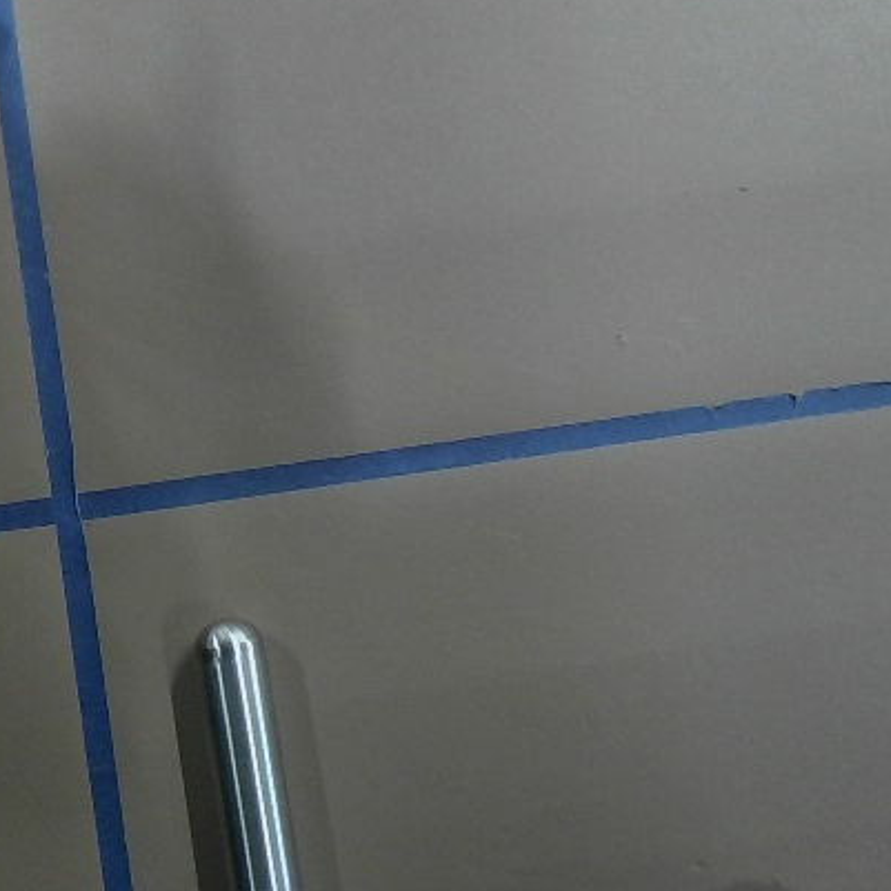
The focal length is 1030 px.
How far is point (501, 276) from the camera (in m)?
0.37
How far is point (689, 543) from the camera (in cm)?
37.2
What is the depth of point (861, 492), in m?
0.37
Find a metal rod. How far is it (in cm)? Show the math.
Pixel: (243, 714)
Opposite edges: (230, 824), (287, 815)
Size in the image = √((287 - 230)² + (824 - 815)²) = 58 px
Physical size ≈ 1.9 cm
Distance from the camera = focal length × physical size / size in the image = 1030 × 1.9 / 58 = 33.7 cm
